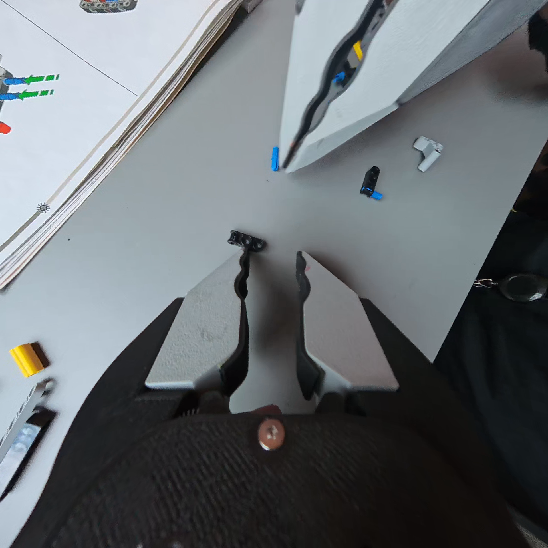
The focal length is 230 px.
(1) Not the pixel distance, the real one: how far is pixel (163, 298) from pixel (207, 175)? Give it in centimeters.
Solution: about 8.6 cm
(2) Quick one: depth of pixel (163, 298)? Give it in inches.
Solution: about 5.5 in
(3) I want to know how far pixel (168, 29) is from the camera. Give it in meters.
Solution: about 0.152 m
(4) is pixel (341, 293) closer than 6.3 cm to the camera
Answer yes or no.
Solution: no
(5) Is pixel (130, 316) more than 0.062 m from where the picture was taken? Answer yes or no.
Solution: yes
